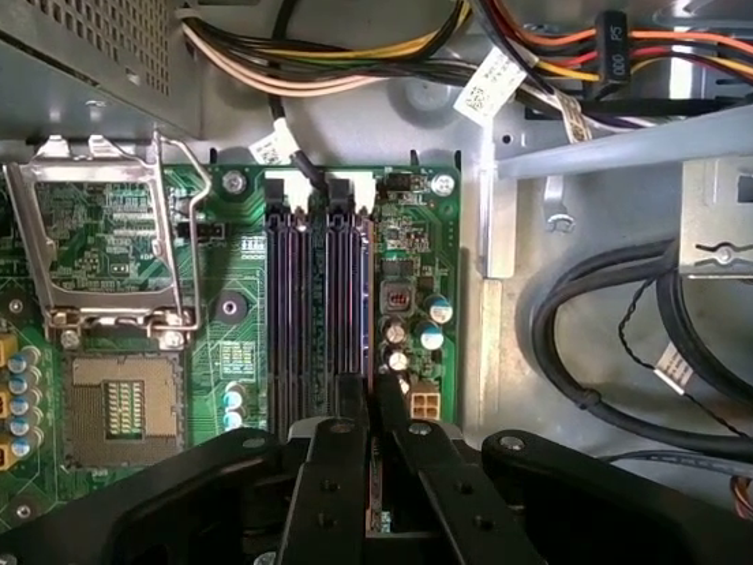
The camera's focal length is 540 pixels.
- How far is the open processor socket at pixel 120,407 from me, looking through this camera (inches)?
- About 7.5in.
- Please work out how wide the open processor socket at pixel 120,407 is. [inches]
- 1.6in wide.
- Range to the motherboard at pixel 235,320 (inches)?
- About 7.4in from the camera.
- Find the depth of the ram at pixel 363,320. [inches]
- Its depth is about 7.0in.
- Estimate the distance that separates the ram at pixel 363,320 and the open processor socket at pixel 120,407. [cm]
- Somewhere around 9.2cm.
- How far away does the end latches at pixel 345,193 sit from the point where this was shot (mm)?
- It's about 167mm away.
